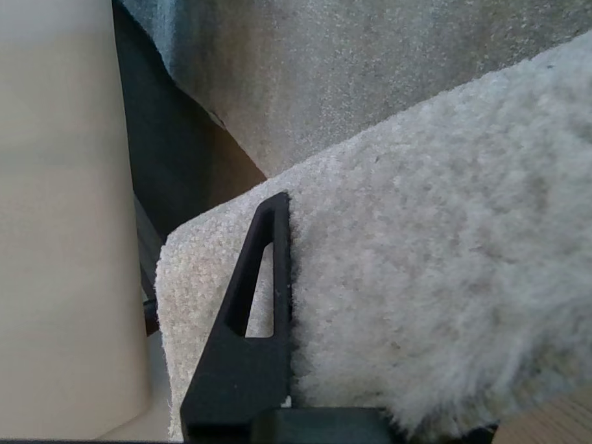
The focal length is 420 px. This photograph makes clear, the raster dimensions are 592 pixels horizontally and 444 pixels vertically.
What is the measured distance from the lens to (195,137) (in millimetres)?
522

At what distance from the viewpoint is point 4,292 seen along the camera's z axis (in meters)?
0.29

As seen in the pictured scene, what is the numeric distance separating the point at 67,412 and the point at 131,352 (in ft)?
0.30

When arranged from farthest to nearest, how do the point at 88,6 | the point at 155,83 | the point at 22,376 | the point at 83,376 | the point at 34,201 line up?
1. the point at 155,83
2. the point at 83,376
3. the point at 22,376
4. the point at 34,201
5. the point at 88,6

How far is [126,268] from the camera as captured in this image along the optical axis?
35.7 cm

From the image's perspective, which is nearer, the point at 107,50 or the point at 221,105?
the point at 107,50

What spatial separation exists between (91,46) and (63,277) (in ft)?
0.59

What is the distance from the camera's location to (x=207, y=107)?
0.43m

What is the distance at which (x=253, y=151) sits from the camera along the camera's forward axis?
1.240 feet

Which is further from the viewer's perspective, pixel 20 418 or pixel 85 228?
pixel 20 418

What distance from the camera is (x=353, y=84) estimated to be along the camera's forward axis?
0.887 feet

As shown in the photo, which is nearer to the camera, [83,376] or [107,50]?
[107,50]

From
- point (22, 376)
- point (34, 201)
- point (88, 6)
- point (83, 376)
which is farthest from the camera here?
point (83, 376)

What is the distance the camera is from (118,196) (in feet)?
0.98

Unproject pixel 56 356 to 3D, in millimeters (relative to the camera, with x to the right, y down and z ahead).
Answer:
(-219, 122, 372)

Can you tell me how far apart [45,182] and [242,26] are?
0.20m

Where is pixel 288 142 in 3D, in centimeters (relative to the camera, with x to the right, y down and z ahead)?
(-0.6, -6.4, 33.8)

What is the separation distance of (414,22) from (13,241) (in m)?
0.28

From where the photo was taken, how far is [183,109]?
520mm

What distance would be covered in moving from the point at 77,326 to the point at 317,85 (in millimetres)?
290

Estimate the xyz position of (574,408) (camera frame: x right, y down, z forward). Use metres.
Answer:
(0.150, 0.100, 0.226)

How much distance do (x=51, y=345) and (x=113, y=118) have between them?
8.73 inches

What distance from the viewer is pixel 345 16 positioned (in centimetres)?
26.1
